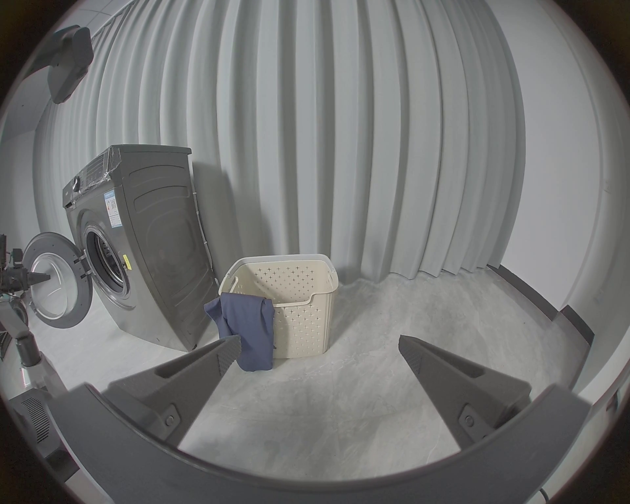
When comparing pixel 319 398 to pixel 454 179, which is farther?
pixel 454 179

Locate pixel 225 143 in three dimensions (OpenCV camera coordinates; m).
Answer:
(-0.431, -0.521, 0.677)

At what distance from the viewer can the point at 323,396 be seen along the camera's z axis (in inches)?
18.89

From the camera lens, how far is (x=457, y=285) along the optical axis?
3.294 ft

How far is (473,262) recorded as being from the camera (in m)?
1.062

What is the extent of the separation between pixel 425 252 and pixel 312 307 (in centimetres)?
96.1

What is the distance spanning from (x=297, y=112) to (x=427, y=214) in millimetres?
880

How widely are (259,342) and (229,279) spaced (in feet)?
0.794

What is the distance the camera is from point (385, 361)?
0.588 m

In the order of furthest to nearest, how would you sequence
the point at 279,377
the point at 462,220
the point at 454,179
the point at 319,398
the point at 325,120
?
1. the point at 462,220
2. the point at 454,179
3. the point at 325,120
4. the point at 279,377
5. the point at 319,398

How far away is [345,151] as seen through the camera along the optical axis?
75.7 centimetres

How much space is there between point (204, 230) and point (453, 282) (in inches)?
65.98

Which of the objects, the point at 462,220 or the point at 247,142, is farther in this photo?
the point at 462,220

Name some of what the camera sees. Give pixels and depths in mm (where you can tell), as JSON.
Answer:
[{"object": "garment", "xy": [248, 325], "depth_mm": 453}, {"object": "basket", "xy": [296, 302]}]

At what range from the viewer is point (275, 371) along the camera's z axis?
1.850 feet

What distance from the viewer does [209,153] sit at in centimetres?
71.8

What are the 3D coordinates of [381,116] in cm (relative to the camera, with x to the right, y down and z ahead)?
(33.2, -67.9, 68.2)

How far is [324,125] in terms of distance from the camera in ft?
2.217
